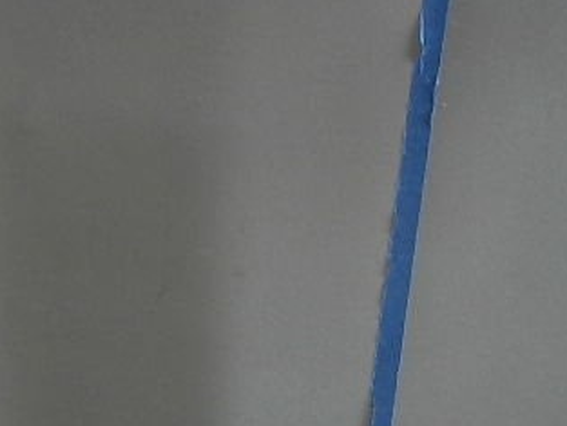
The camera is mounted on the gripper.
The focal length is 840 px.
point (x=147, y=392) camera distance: 35.0 centimetres
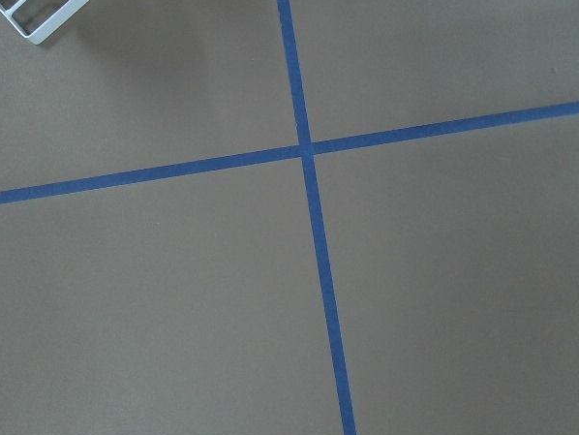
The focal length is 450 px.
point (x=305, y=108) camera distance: 35.6 centimetres
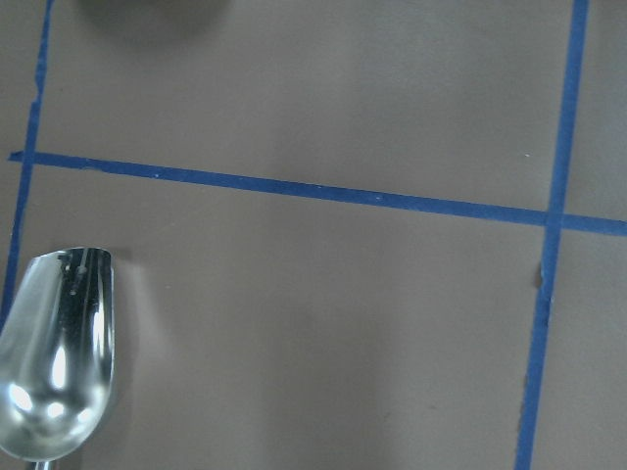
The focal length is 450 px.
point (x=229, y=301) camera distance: 33.9 centimetres
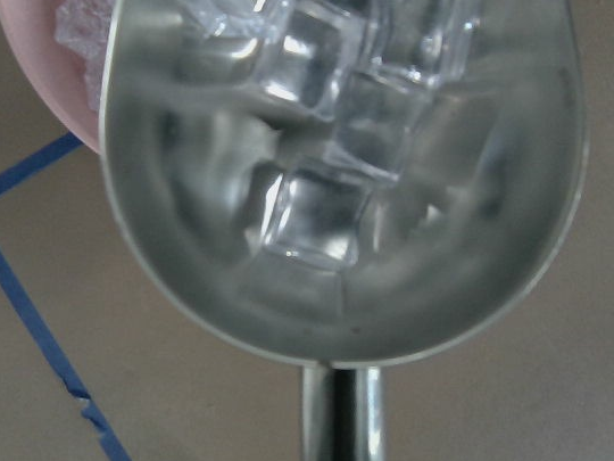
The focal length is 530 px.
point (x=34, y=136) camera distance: 28.0 centimetres
